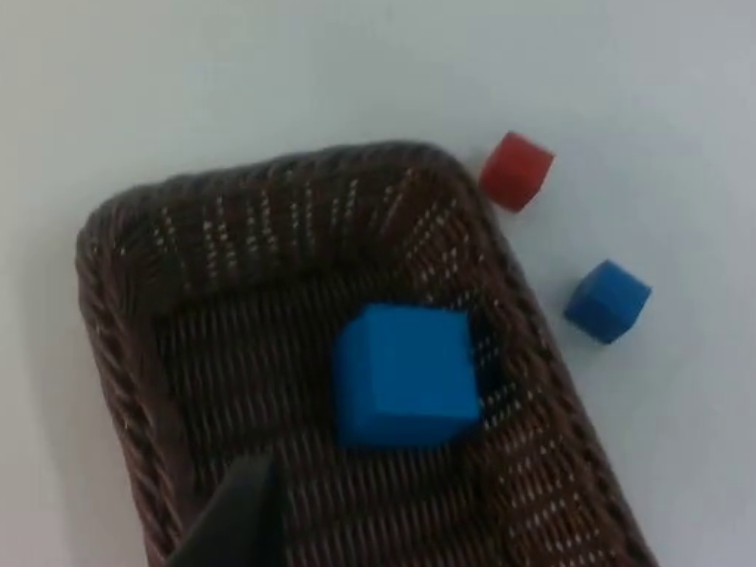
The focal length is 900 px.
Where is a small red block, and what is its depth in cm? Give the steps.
Location: (513, 176)
Edge pixels: (489, 158), (539, 187)
Size in pixels = sqrt((539 - 489)**2 + (187 - 158)**2) = 58 px
Actual size ~ 3.2 cm
Depth = focal length * actual size / size in pixels = 900 * 3.2 / 58 = 49.7 cm
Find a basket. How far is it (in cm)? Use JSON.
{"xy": [223, 279], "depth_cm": 44.9}
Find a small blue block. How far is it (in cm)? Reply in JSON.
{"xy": [405, 369], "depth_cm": 39.0}
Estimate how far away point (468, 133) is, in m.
0.544
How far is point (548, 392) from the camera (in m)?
0.398
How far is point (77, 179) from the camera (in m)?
0.474
